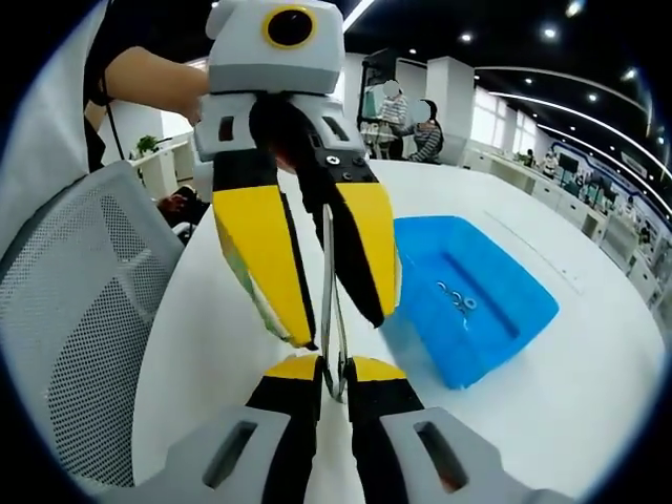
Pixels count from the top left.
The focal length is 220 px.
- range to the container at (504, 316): 0.173 metres
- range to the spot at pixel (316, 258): 0.246 metres
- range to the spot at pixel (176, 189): 2.630 metres
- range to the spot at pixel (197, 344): 0.143 metres
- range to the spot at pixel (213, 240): 0.267 metres
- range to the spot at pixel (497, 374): 0.127 metres
